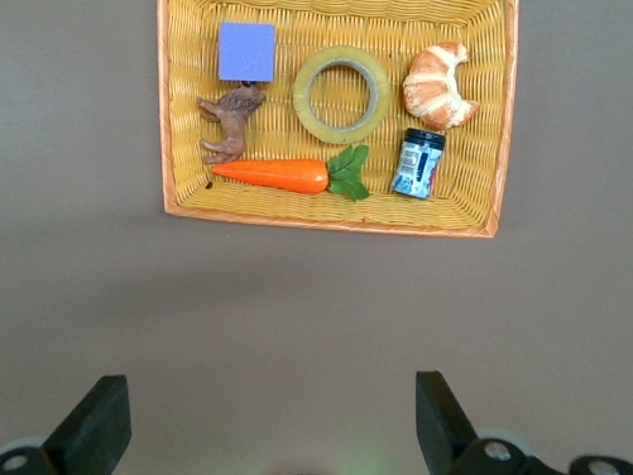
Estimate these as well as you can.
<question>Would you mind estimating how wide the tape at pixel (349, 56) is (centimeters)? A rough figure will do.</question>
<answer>About 11 cm.</answer>
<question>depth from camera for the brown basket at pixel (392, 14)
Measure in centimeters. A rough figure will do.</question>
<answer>About 58 cm.</answer>
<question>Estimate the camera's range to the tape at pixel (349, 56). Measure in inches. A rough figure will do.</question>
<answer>About 22 in.</answer>
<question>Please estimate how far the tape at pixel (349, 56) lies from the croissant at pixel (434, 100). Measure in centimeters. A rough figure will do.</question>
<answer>About 11 cm.</answer>
